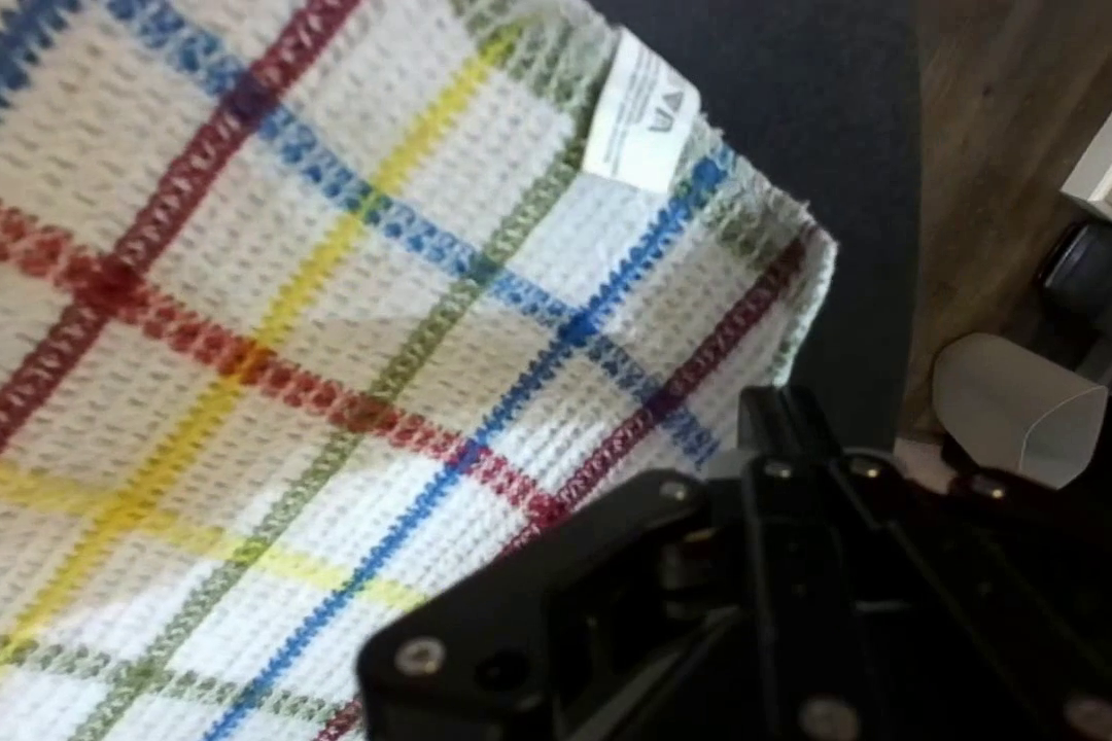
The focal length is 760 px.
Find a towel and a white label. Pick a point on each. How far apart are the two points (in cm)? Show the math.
Towel: at (323, 340), depth ≈ 16.0 cm
White label: at (643, 114), depth ≈ 17.0 cm
Offset in the image plane ≈ 8.5 cm
Depth offset = 17.0 − 16.0 = 1.0 cm
Total distance = √(offset in the image plane² + depth offset²) = √(8.5² + 1.0²) = 8.6 cm
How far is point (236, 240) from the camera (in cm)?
14.5
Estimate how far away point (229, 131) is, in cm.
13.7
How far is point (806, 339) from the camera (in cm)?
23.4
